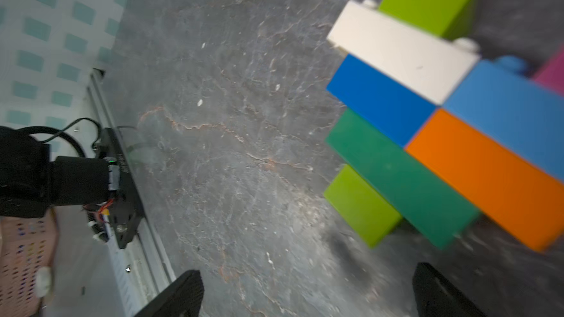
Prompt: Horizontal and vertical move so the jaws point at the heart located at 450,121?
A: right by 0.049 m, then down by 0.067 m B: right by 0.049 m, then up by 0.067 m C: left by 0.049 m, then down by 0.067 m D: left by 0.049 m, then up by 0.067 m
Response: B

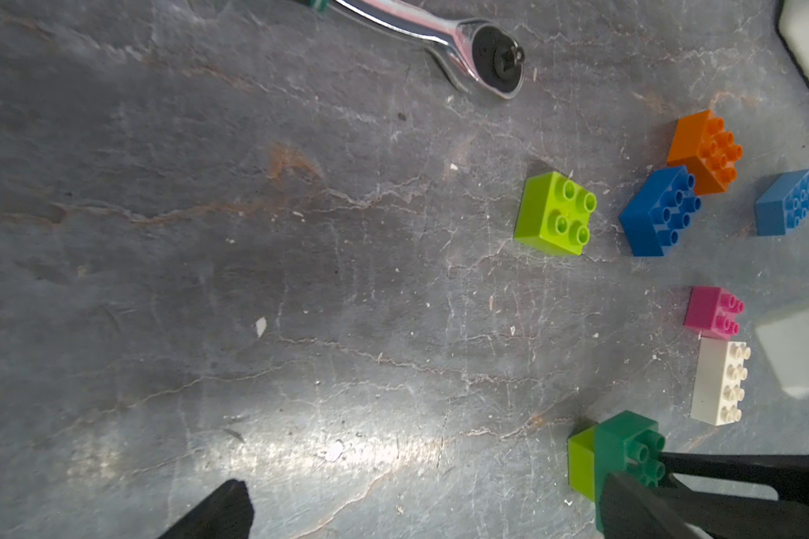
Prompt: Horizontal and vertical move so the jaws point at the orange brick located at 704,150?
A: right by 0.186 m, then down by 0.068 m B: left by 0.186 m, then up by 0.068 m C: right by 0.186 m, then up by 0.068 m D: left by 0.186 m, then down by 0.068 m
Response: C

